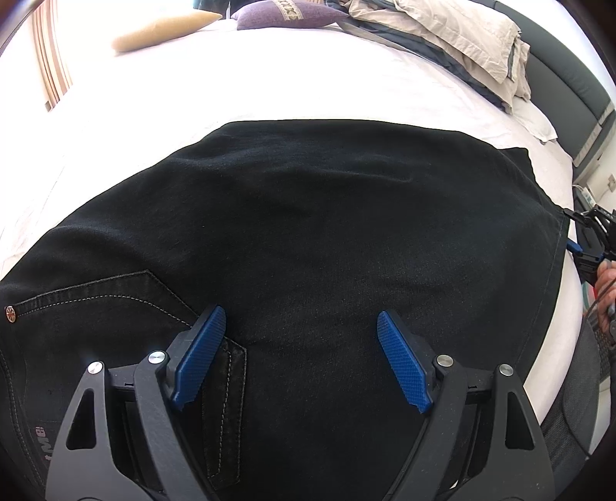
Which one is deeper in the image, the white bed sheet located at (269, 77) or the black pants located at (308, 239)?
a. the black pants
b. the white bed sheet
b
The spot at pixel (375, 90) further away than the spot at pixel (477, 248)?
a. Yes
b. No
a
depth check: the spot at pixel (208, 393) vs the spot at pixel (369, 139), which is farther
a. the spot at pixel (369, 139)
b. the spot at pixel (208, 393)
a
